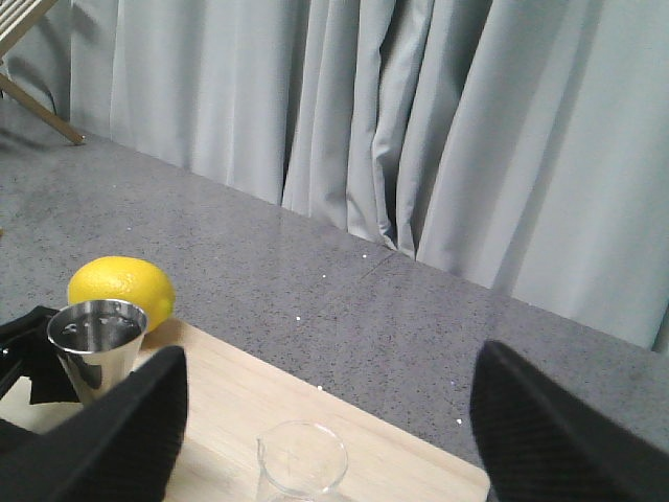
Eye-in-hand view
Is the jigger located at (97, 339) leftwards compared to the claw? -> yep
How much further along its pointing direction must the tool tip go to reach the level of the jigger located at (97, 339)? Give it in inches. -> 5.6
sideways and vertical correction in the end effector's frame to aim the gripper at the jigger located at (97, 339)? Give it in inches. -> left by 5.0 / down by 3.0
